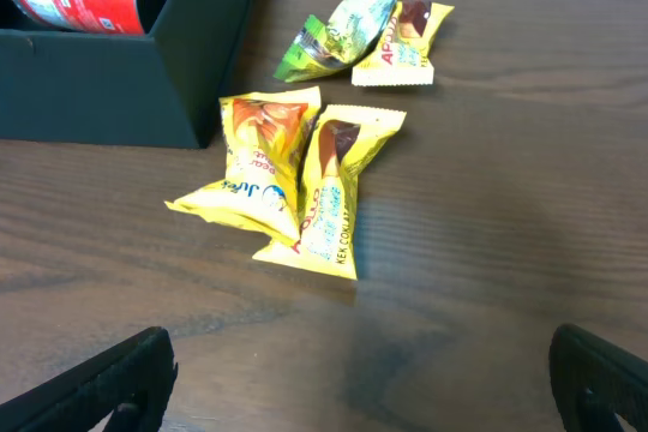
Suppose a gust pushed the can at <101, 23> leftward in the camera's view. Would that bring it nearer to the green packet at <330, 46> side to side?
[A] yes
[B] no
Answer: [B]
Suppose someone mistakenly exchanged the positions of the green packet at <330, 46> and the can at <101, 23>. Would the green packet at <330, 46> end up on the left or right of the can at <101, 23> from this camera's view?
[A] left
[B] right
Answer: [A]
